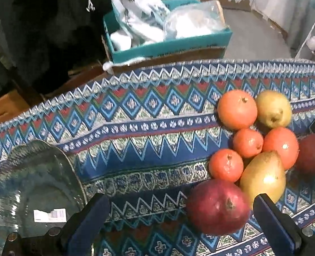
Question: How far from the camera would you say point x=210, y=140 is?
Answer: approx. 25.5 cm

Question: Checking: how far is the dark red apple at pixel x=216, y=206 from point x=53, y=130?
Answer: approx. 28.0 cm

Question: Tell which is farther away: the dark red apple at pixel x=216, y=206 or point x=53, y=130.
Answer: point x=53, y=130

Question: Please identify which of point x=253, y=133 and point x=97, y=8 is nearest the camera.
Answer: point x=253, y=133

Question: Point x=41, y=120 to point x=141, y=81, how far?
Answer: approx. 20.2 cm

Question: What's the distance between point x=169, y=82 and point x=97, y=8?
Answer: approx. 35.7 cm

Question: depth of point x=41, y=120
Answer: approx. 27.8 cm

